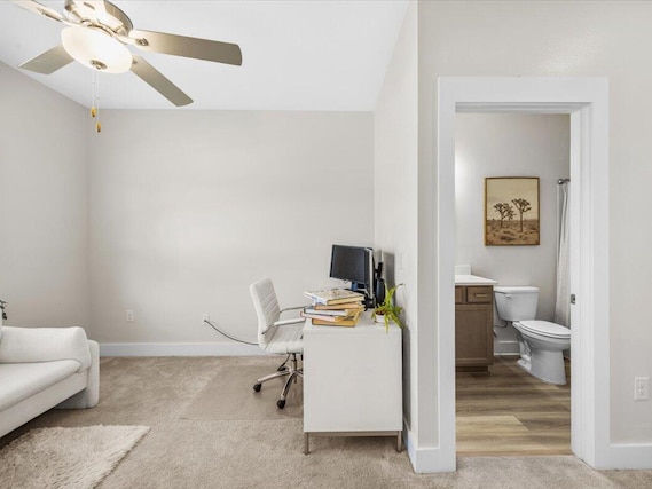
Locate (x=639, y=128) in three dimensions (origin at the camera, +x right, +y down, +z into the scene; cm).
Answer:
(171, -63, 184)

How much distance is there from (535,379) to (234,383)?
8.67 feet

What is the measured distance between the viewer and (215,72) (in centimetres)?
296

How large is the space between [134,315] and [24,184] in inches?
61.4

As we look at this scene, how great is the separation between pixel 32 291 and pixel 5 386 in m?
1.35

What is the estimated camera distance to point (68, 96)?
3574 mm

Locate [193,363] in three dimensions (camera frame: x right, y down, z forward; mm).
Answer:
(-1339, 1205, 3599)

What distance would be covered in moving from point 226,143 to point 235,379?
239cm

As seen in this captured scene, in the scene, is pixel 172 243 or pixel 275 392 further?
pixel 172 243

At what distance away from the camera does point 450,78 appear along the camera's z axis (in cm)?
183

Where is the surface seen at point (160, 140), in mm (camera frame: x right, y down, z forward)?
(-1751, -1110, 3803)

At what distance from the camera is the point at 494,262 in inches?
142

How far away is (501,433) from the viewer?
7.31 ft

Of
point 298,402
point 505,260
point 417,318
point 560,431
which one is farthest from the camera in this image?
point 505,260

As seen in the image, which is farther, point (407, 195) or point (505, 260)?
point (505, 260)

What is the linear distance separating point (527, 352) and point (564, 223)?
1.32 m

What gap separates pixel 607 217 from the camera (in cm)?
185

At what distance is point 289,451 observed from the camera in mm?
2086

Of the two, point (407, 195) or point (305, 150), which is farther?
point (305, 150)

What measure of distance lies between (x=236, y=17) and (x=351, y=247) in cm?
190

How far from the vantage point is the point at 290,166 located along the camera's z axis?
149 inches

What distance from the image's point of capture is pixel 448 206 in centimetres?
184

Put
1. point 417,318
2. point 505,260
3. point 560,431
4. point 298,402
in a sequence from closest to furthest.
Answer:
1. point 417,318
2. point 560,431
3. point 298,402
4. point 505,260
